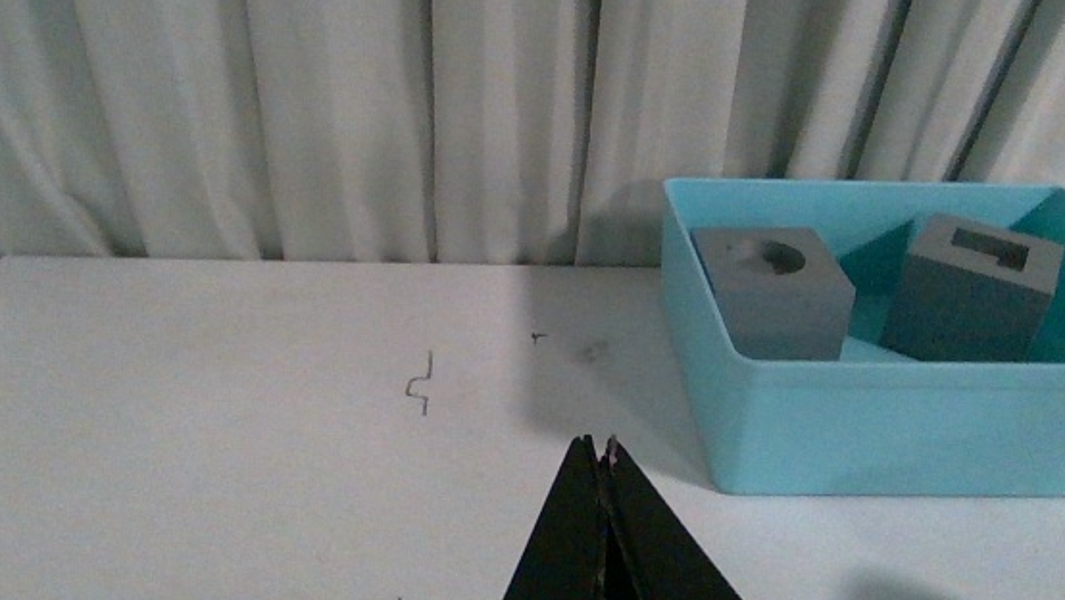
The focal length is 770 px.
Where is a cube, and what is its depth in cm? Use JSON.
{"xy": [783, 291], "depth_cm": 48.1}
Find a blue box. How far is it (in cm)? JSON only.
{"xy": [969, 439], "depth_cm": 41.3}
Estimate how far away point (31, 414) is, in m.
0.50
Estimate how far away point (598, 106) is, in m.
0.58
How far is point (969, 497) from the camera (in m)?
0.45
